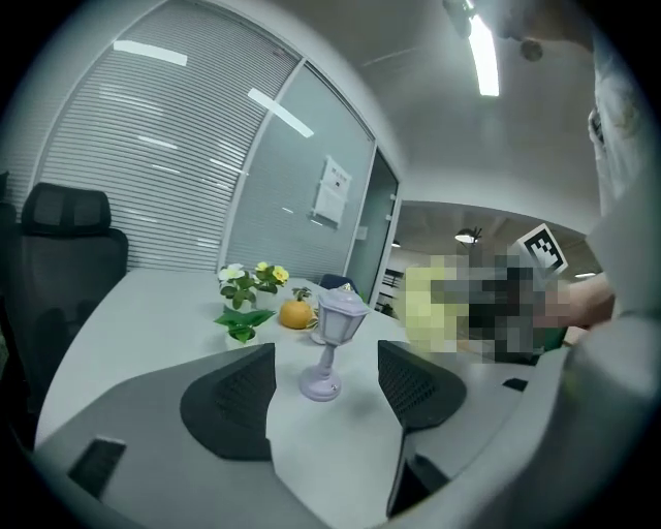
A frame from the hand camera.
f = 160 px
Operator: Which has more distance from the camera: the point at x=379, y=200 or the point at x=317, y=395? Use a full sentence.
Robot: Ranking the point at x=317, y=395 and the point at x=379, y=200 by depth, the farther comes out as the point at x=379, y=200.
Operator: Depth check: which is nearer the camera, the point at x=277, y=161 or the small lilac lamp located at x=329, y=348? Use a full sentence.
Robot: Of the small lilac lamp located at x=329, y=348 and the point at x=277, y=161, the one nearer the lens is the small lilac lamp located at x=329, y=348.
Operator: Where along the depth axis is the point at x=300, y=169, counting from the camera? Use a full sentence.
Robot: The range from the camera to the point at x=300, y=169 is 94.9 cm.
